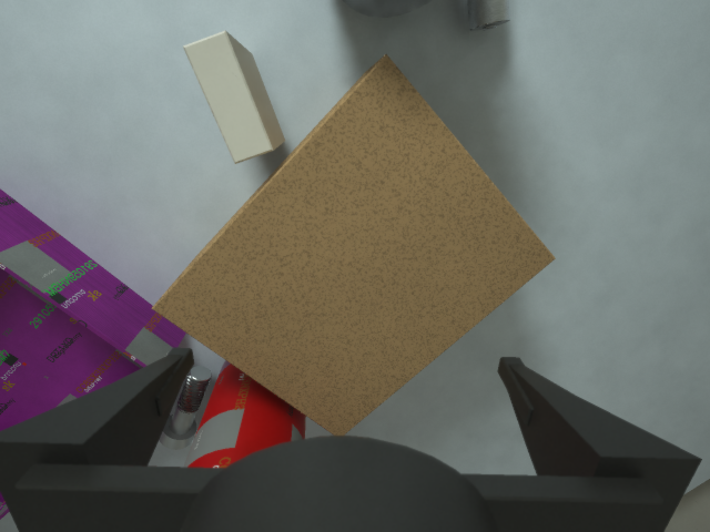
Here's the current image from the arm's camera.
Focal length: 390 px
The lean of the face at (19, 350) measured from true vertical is 90°.
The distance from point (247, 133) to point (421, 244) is 92 mm.
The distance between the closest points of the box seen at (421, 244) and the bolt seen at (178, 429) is 61 mm.
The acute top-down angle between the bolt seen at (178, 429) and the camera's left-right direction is 65°.
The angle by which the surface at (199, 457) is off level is 89°.
